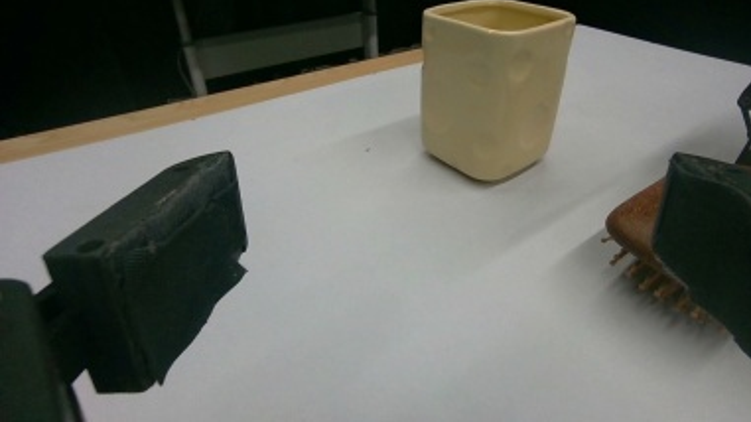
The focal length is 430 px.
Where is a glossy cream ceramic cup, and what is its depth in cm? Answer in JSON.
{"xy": [497, 42], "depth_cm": 24.7}
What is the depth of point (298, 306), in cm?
21.1
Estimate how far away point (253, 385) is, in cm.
17.6
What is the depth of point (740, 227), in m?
0.07
